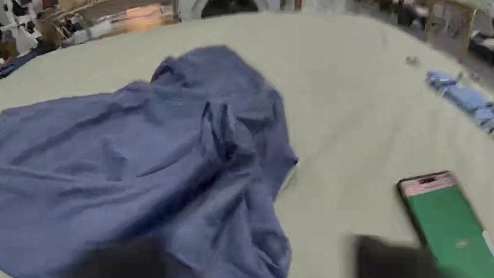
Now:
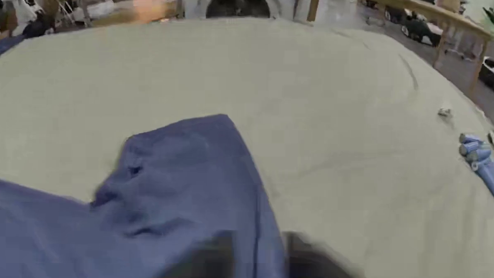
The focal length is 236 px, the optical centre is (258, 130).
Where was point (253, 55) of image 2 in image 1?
[244, 36]
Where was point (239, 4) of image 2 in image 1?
[231, 8]
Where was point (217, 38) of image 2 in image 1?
[213, 29]
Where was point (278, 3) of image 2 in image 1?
[266, 1]
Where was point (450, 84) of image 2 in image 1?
[422, 43]
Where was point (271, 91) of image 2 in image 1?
[258, 55]
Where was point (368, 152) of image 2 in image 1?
[338, 81]
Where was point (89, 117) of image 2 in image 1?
[116, 86]
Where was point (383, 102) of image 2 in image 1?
[353, 54]
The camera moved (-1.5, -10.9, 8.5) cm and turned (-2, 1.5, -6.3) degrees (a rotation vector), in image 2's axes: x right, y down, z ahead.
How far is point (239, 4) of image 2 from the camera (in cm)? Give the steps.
Same point in image 1: (231, 8)
Lens distortion: too large to triangulate
Estimated depth ≈ 113.1 cm
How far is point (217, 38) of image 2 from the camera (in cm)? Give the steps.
Same point in image 1: (213, 29)
Lens distortion: too large to triangulate
Estimated depth ≈ 58.3 cm
